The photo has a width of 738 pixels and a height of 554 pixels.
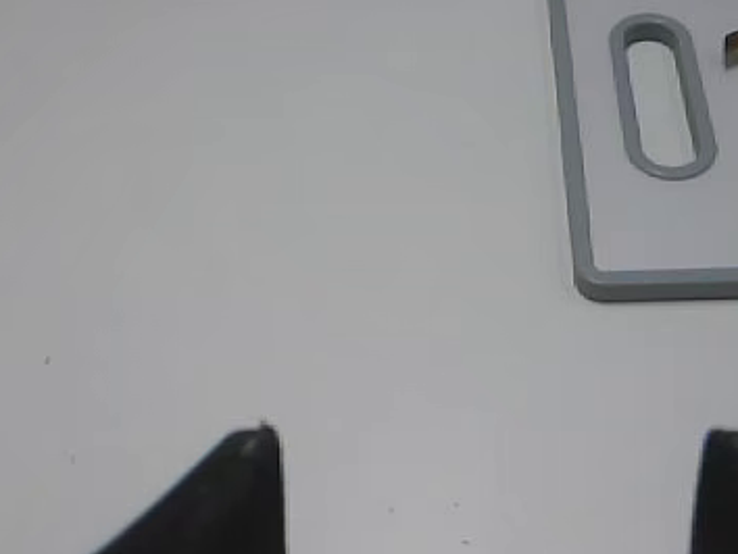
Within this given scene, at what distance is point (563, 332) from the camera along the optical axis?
396 millimetres

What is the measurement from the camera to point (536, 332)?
0.40m

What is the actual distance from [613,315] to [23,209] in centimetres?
26.3

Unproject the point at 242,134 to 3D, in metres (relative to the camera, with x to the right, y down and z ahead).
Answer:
(-0.059, -0.067, 0.486)

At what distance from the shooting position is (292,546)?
0.35 meters

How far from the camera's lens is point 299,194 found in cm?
45.8

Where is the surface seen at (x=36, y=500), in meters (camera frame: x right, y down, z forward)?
(-0.116, 0.078, 0.379)

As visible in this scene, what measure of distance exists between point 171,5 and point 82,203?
0.469ft

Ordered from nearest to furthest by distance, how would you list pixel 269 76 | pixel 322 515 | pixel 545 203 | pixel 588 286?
pixel 322 515
pixel 588 286
pixel 545 203
pixel 269 76

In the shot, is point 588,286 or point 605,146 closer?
point 588,286

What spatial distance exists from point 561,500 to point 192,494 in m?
0.27

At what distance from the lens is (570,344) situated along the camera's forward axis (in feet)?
1.29

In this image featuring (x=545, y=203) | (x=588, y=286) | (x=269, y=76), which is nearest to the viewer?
(x=588, y=286)

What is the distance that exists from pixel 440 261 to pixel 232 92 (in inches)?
5.96

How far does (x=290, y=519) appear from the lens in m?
0.36

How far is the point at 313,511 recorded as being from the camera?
363mm

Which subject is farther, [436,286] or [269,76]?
[269,76]

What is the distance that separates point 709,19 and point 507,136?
0.13 metres

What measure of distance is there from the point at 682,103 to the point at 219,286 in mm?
226

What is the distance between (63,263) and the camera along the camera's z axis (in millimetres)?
449

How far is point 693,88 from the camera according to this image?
1.516ft

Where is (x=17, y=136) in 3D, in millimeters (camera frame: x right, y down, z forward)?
(-165, -67, 503)
